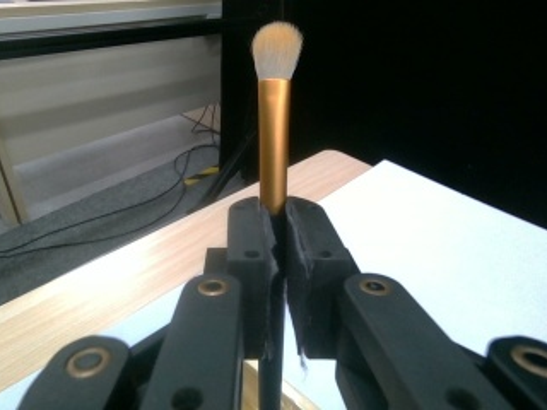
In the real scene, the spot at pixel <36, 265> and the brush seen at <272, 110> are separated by 134.9 cm, point to point.
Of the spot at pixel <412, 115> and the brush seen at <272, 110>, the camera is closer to the brush seen at <272, 110>.
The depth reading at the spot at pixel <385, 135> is 116.4 cm.
